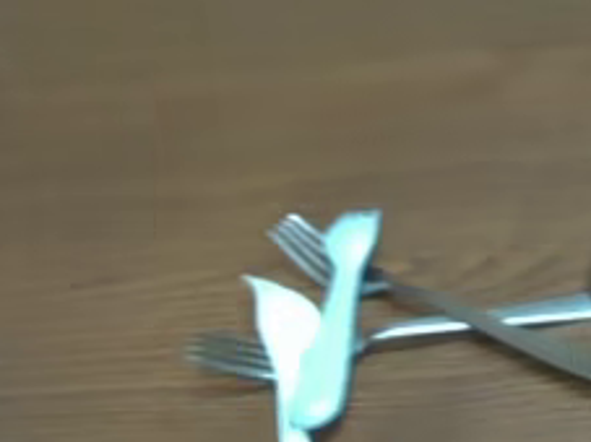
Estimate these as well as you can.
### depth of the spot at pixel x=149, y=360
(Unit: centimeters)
Approximately 39.3 centimeters.

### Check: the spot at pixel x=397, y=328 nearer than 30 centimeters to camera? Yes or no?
No.

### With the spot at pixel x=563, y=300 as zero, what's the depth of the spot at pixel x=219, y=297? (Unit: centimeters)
Approximately 6.4 centimeters.

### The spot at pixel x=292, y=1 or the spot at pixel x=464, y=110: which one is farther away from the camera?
The spot at pixel x=292, y=1.

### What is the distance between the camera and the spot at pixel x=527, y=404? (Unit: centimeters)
Approximately 31.2 centimeters.

